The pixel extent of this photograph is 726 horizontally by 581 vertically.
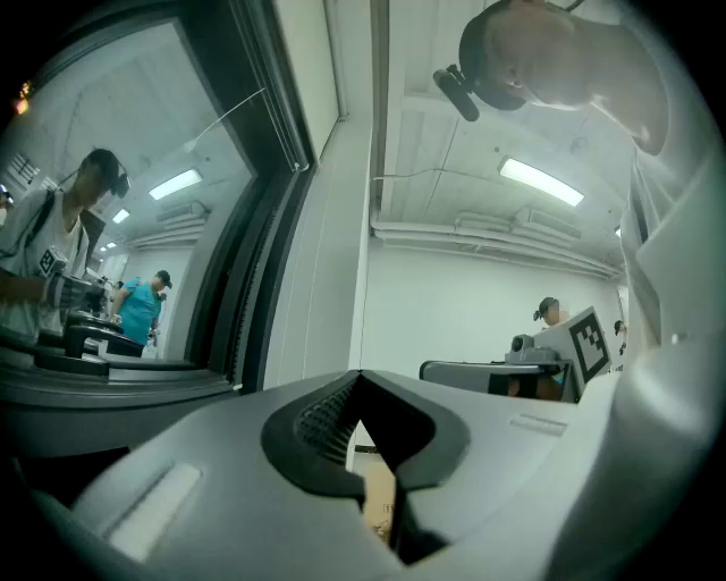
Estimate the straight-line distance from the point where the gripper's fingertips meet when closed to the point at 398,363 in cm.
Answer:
204.2

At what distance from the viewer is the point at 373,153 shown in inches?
53.62

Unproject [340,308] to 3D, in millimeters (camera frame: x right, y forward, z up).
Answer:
(-54, 457, -52)

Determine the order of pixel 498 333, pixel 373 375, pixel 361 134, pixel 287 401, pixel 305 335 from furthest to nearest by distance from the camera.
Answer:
pixel 498 333
pixel 361 134
pixel 305 335
pixel 373 375
pixel 287 401

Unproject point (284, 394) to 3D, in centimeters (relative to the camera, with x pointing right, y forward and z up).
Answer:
(-3.9, 7.4, -5.3)

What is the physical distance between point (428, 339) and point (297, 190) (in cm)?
202.2

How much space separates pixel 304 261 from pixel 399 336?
1773 mm

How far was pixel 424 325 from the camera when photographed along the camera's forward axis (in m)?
2.031

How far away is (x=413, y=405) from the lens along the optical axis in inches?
2.63

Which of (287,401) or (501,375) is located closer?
(287,401)

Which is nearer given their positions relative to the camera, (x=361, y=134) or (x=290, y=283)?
(x=290, y=283)

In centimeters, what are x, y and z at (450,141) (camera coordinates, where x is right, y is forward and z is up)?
(81.3, 115.4, 133.6)

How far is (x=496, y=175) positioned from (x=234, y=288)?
7.683 feet

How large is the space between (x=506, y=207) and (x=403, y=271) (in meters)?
1.632

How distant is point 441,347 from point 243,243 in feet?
7.131

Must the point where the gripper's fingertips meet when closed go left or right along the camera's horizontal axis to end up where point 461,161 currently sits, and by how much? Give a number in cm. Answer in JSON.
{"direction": "right", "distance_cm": 98.3}

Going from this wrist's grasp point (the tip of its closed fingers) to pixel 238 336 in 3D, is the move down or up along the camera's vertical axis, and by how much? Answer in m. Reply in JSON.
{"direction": "down", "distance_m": 0.067}

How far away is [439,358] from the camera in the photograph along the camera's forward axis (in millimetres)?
1888

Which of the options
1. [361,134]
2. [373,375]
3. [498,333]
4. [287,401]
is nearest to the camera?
[287,401]

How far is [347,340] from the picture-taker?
16.83 inches

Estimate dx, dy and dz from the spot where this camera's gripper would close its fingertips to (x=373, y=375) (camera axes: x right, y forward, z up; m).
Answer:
(0.000, -0.011, 0.000)

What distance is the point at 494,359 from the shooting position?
179.1cm

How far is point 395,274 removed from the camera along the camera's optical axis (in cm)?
228.2

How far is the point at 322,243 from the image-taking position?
1.737ft

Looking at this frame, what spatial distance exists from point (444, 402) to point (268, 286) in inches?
19.38

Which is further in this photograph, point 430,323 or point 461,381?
point 430,323

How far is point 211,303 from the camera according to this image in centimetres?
39.0
